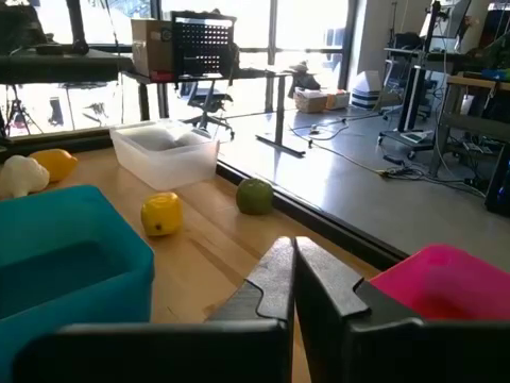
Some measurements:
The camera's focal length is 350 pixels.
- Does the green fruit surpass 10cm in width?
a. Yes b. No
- b.
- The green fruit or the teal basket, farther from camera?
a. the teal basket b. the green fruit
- b.
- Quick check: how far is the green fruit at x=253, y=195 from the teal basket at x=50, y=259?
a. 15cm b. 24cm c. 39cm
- b.
